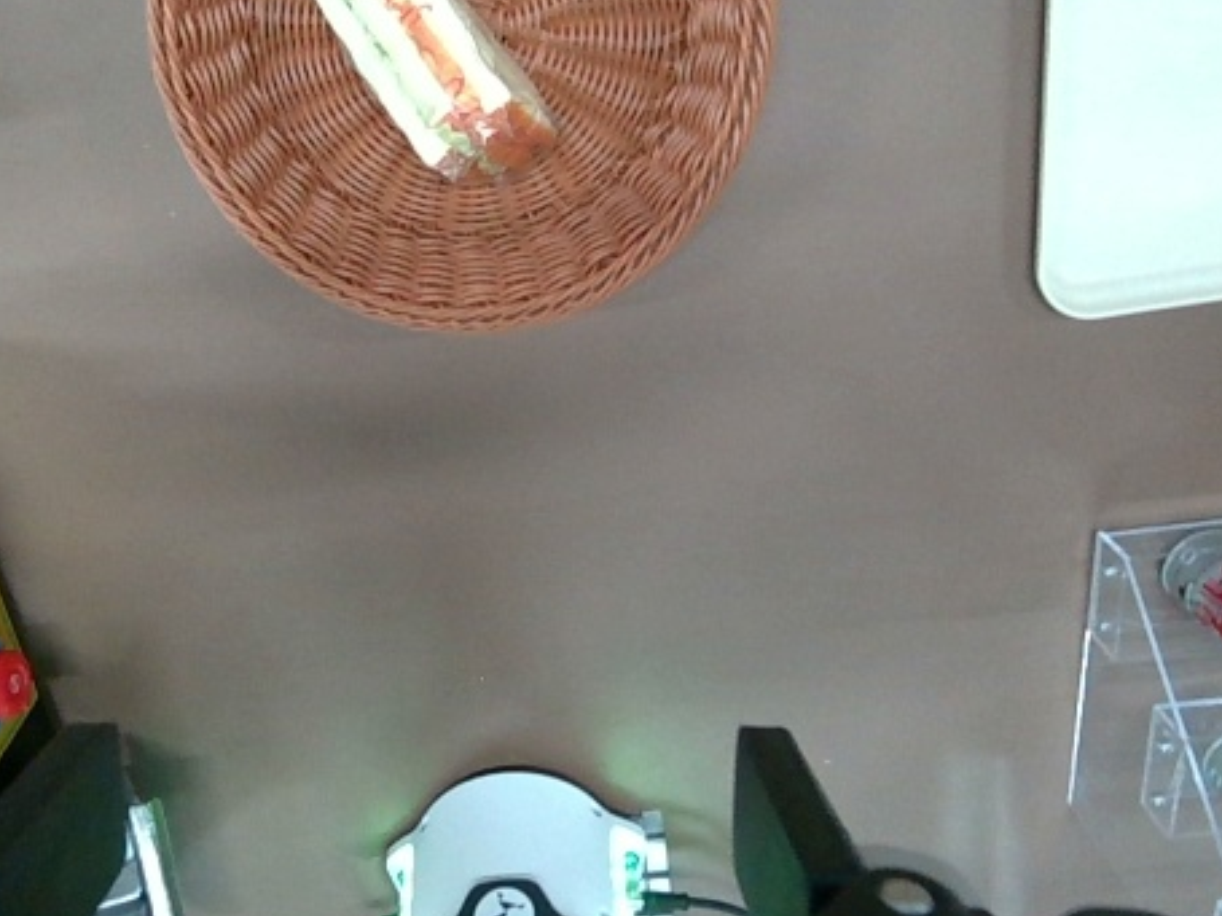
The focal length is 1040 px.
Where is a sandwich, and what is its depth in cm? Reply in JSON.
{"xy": [423, 36], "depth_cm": 44.5}
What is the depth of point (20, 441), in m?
0.636
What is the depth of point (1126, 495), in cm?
64.3
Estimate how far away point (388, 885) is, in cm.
78.3
